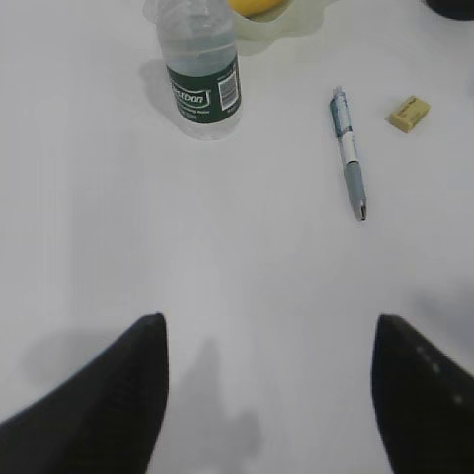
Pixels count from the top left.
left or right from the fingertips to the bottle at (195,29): left
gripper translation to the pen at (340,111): right: 6.9 cm, up: 0.7 cm, forward: 34.0 cm
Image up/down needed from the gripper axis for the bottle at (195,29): up
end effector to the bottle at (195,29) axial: 27.2 cm
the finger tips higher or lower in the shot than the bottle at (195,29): lower
